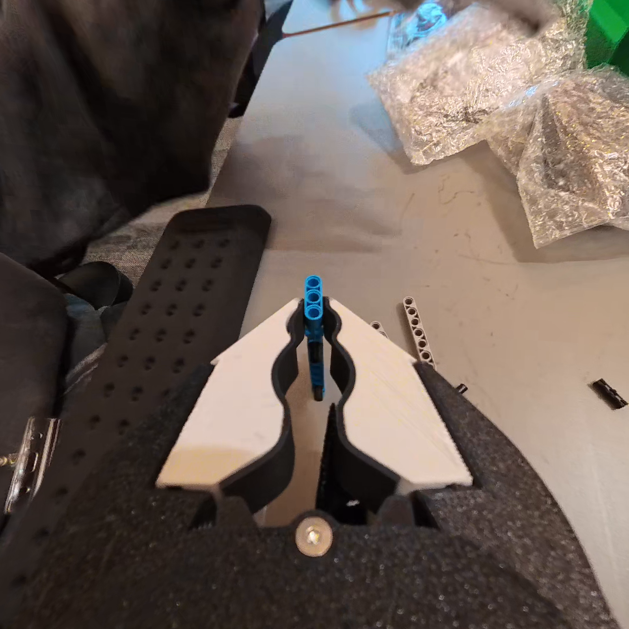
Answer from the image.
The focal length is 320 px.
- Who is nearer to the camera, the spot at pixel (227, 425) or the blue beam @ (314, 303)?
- The spot at pixel (227, 425).
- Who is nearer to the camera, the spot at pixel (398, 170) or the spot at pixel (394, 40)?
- The spot at pixel (398, 170).
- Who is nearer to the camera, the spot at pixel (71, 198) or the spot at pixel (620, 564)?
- The spot at pixel (620, 564).
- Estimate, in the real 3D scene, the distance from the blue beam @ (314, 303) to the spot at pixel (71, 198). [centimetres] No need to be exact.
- Approximately 29 centimeters.
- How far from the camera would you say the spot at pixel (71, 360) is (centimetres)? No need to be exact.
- Approximately 30 centimeters.
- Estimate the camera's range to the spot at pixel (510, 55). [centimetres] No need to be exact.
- Approximately 26 centimeters.
